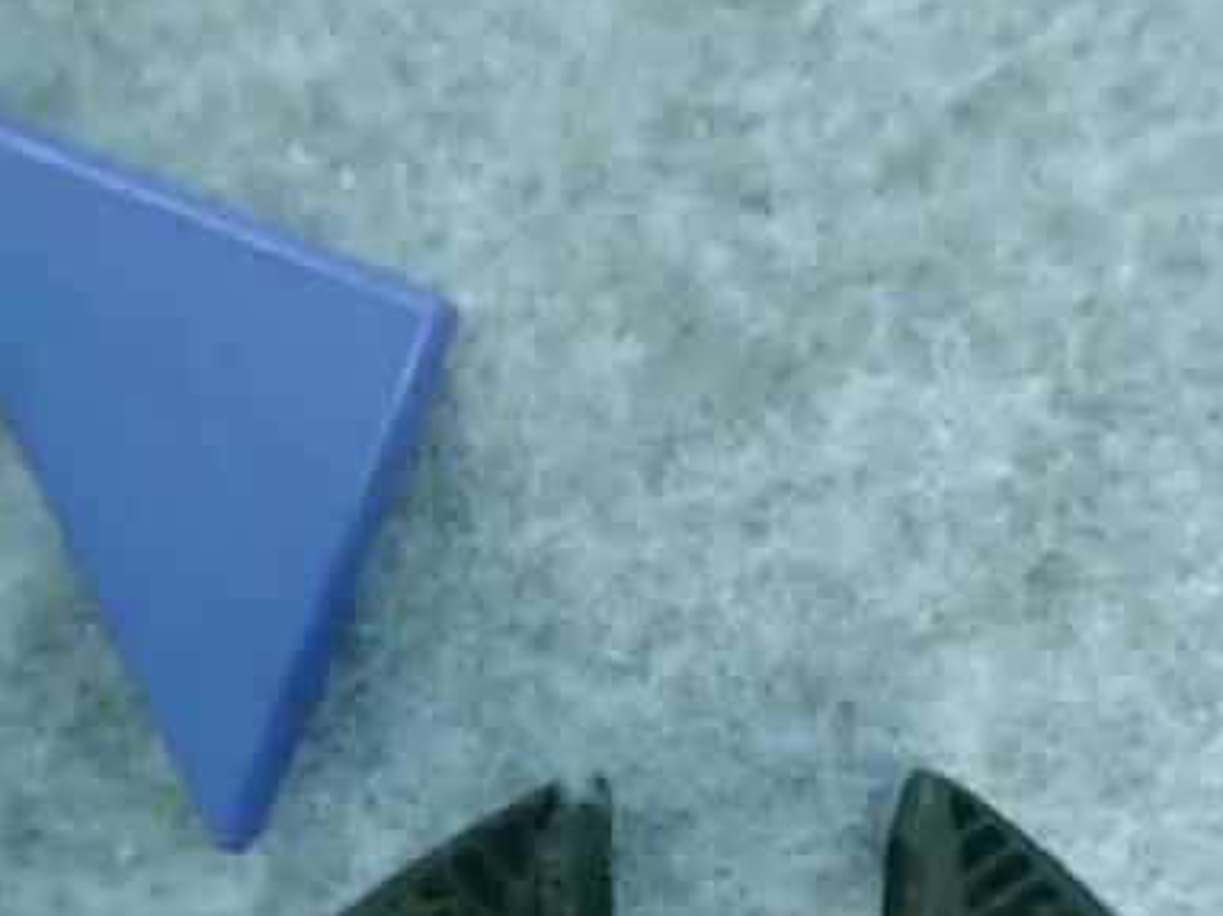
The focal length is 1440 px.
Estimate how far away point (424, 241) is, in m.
0.115
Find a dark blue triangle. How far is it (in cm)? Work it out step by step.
Pixel: (209, 379)
Opposite edges: (32, 466), (404, 285)
Size in the image = √((404 − 32)² + (466 − 285)²) = 414 px
Actual size ≈ 3.0 cm
Distance from the camera = focal length × actual size ÷ size in the image = 1440 × 3.0 ÷ 414 = 10.4 cm
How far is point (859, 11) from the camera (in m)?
0.113
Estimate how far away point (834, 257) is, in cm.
11.5
